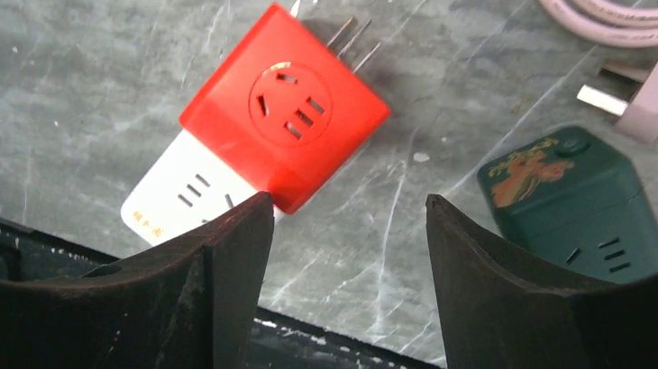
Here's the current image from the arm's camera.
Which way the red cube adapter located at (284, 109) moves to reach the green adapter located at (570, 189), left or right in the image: right.
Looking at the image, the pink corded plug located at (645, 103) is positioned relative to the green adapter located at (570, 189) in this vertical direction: up.
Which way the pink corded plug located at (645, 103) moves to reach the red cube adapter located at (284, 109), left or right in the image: left.
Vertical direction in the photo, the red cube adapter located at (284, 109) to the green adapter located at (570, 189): down.
